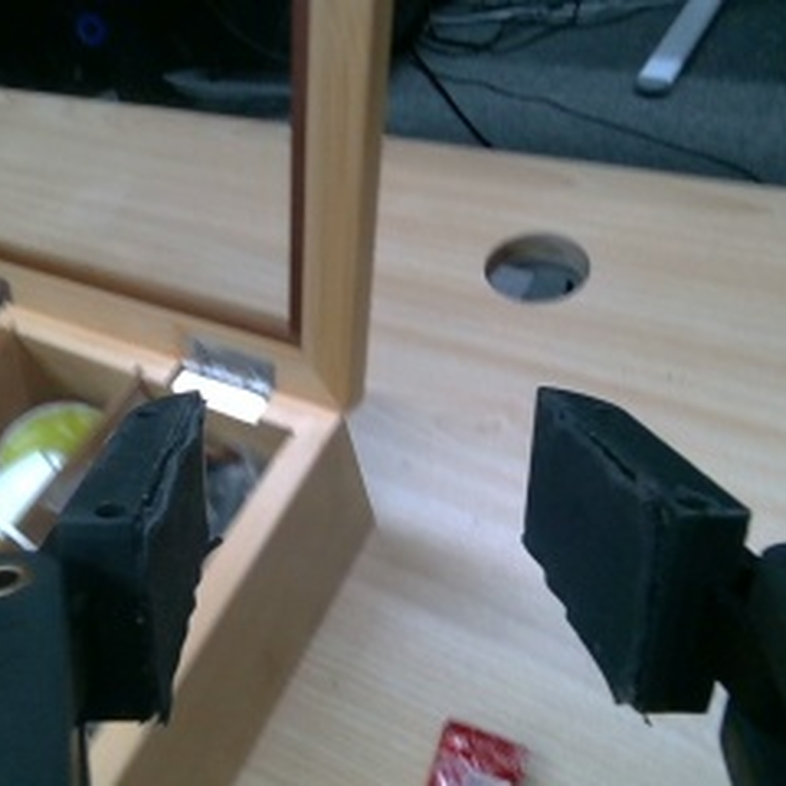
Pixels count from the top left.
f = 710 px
### If the goal is to get the metal hinge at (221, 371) farther from the photo's vertical midline, should I tap its left or right side?
Right

### Swinging the camera to the left, is the metal hinge lost from view earlier or later than the middle of the current shot?
Later

